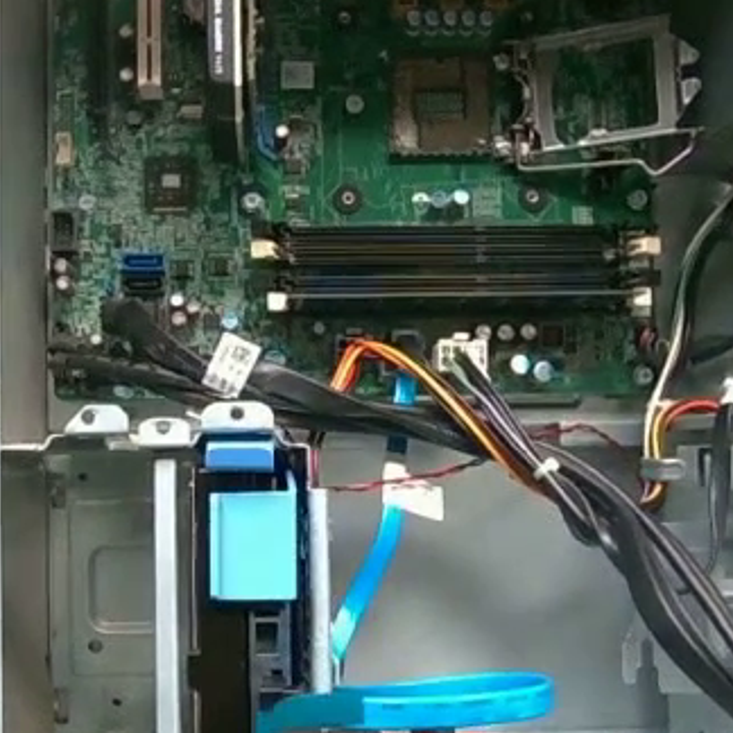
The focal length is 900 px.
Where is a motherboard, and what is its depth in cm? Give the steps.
Position in the image: (458, 118)
Opposite edges: (52, 130), (674, 137)
Size in pixels = sqrt((674 - 52)**2 + (137 - 130)**2) = 622 px
Real size ~ 24.4 cm
Depth = focal length * real size / size in pixels = 900 * 24.4 / 622 = 35.3 cm
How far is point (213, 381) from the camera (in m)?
0.294
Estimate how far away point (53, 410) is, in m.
0.365
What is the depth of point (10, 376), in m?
0.305
